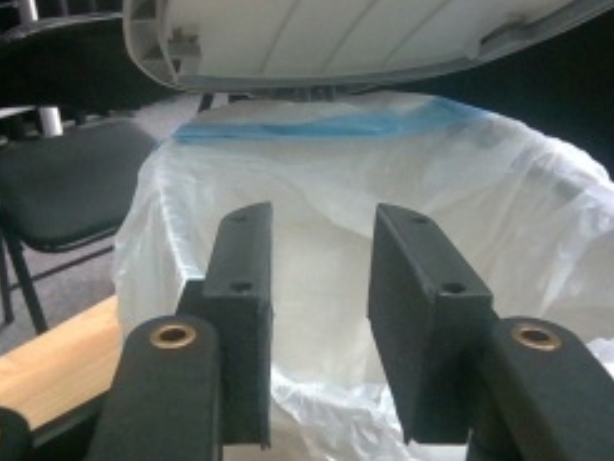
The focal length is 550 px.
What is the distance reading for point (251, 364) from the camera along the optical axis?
0.254 ft

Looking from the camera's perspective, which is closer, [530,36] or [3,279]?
[530,36]

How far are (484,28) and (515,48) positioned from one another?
0.086ft

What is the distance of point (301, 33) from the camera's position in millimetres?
228

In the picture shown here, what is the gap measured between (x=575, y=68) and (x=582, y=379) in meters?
1.29

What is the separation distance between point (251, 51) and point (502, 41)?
12.4cm

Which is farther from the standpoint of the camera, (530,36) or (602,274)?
(530,36)

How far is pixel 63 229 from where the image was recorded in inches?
34.42

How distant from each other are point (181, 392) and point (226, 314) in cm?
1.8

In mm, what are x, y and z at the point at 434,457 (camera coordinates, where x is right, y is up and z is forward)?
(30, -53, 129)

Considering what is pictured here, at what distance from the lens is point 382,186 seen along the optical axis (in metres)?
0.30

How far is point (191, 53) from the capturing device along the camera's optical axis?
207 mm

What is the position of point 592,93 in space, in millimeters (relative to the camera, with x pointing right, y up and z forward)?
(599, 288, 1181)

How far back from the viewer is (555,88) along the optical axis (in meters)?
1.24

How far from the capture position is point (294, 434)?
13.3 cm

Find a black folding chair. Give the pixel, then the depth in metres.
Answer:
(61, 169), 1.011 metres

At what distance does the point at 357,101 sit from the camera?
11.32 inches

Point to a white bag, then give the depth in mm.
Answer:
[555,234], 247 mm

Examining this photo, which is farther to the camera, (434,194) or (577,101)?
(577,101)
